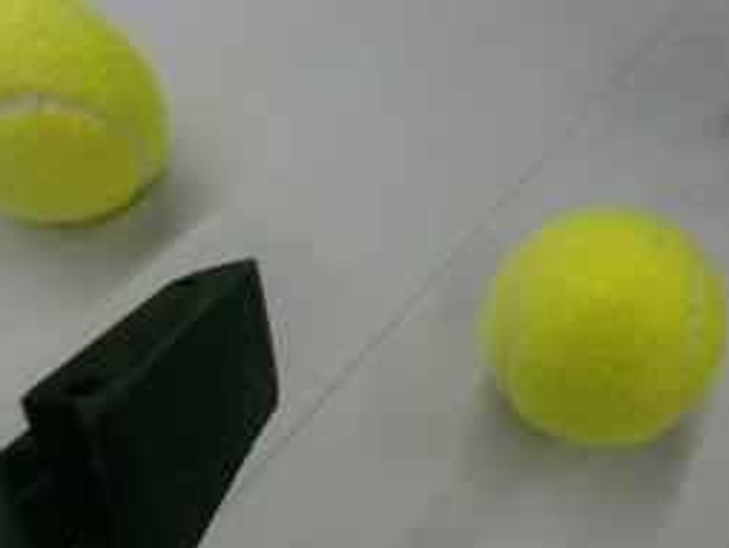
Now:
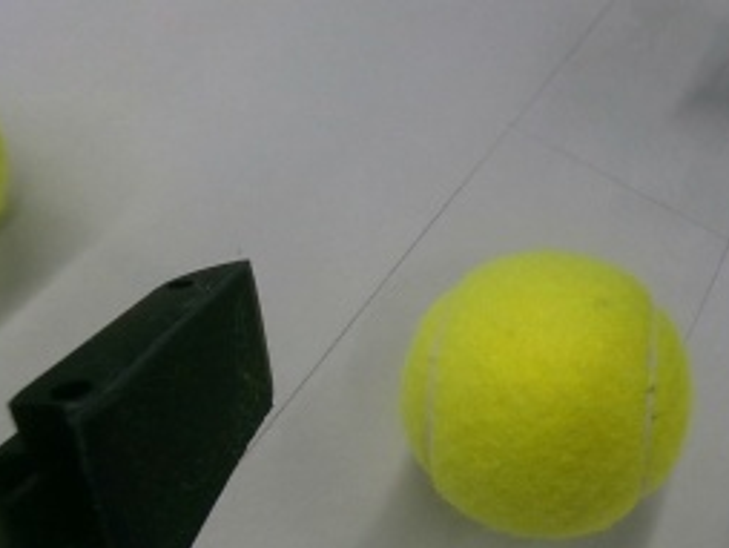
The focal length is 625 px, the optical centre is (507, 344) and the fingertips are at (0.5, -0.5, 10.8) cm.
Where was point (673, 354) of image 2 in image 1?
[712, 287]
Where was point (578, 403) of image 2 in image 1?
[636, 311]
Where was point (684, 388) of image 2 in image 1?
[720, 318]
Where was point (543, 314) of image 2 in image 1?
[609, 244]
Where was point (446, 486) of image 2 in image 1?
[520, 389]
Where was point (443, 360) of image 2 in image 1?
[526, 280]
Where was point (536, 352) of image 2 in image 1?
[602, 272]
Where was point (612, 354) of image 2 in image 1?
[664, 276]
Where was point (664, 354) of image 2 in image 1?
[705, 285]
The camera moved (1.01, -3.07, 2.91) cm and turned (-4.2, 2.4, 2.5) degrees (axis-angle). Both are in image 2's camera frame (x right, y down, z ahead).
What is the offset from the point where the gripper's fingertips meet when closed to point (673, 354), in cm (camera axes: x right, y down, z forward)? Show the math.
Match in image 1: (712, 287)
Lens distortion: small
Corrected for the turn = (712, 287) rotated by (4.2, -2.4, -2.5) degrees = (682, 233)
Shift in y = 233 - 354 = -121 px
Pixels from centre = 233 - 344 = -111 px
Depth = (focal length * move down - pixels from centre * move ahead) / shift = (625 * (-3.07) - (-111) * 2.91) / (-121) = (-1918.75 - (-323.01)) / (-121) = -1595.74 / (-121) = 13.2 cm
Right of the camera = (x - centre x) * depth / focal length = (673 - 507) * 13.2 / 625 = 3.5 cm
Down from the camera = (y - centre y) * depth / focal length = (354 - 344) * 13.2 / 625 = 0.2 cm
Offset = (right, down, depth) - fingertips = (3.5, 0.2, 13.2) - (0.5, -0.5, 10.8) = (3.0, 0.7, 2.4) cm
Would the fingertips close on that exact spot? no
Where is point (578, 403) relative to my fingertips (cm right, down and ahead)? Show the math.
Match in image 1: (636, 311)
Lens distortion: small
Corrected for the turn = (636, 311) rotated by (4.2, -2.4, -2.5) degrees = (607, 260)
Shift in y = 260 - 403 = -143 px
Pixels from centre = 260 - 344 = -84 px
Depth = (focal length * move down - pixels from centre * move ahead) / shift = (625 * (-3.07) - (-84) * 2.91) / (-143) = (-1918.75 - (-244.44)) / (-143) = -1674.31 / (-143) = 11.7 cm
Right of the camera = (x - centre x) * depth / focal length = (578 - 507) * 11.7 / 625 = 1.3 cm
Down from the camera = (y - centre y) * depth / focal length = (403 - 344) * 11.7 / 625 = 1.1 cm
Offset = (right, down, depth) - fingertips = (1.3, 1.1, 11.7) - (0.5, -0.5, 10.8) = (0.8, 1.6, 0.9) cm
Would the fingertips close on that exact spot? maybe
